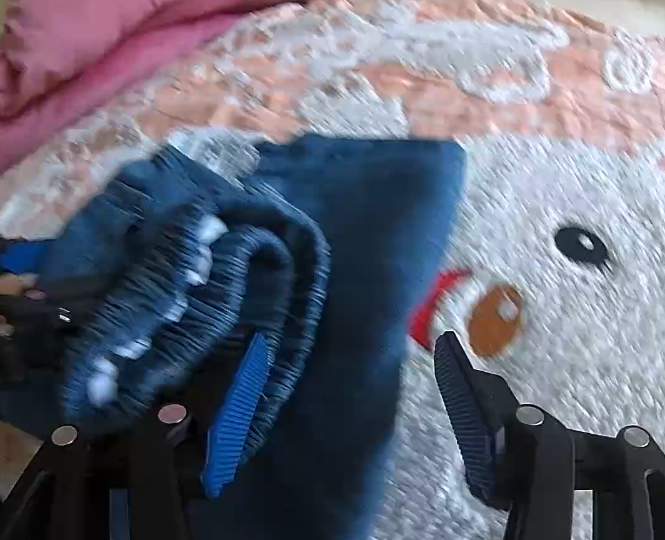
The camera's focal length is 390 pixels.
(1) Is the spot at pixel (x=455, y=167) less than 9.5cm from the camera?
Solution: no
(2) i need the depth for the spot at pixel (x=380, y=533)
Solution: I'd say 10.7cm.
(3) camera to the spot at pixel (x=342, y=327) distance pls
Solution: Close to 13.0cm.
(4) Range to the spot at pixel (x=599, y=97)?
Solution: Roughly 22.8cm from the viewpoint.
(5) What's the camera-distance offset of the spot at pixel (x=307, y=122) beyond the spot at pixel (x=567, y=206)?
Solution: The spot at pixel (x=307, y=122) is 9.0cm farther back.
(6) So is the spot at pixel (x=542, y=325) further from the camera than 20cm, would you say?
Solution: no
